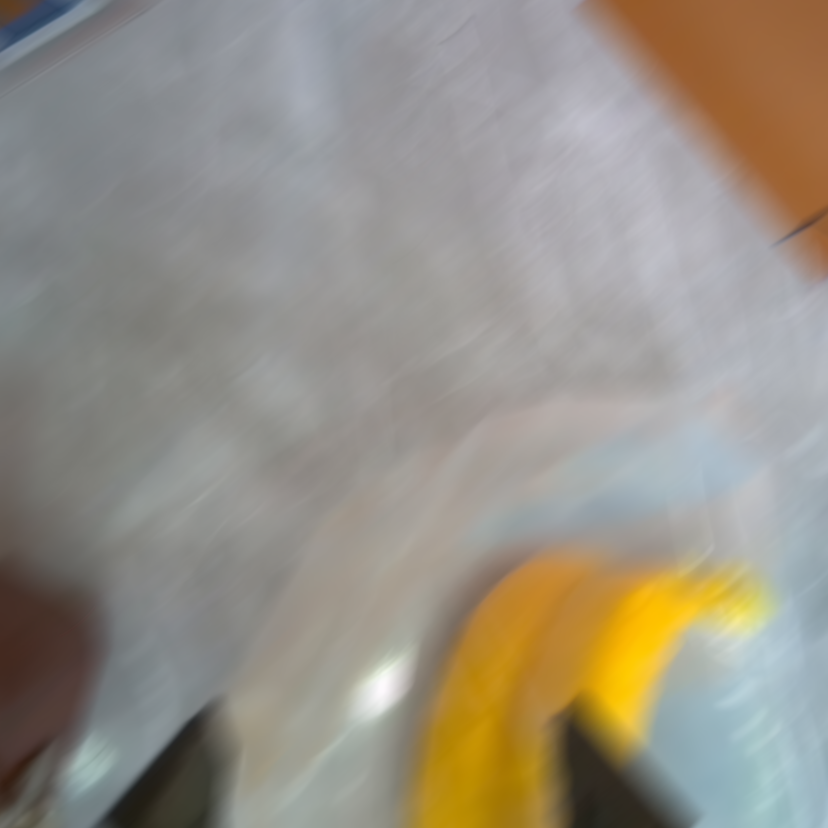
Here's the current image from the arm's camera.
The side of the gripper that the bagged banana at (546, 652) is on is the right.
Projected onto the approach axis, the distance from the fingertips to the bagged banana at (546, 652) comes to 50 mm.
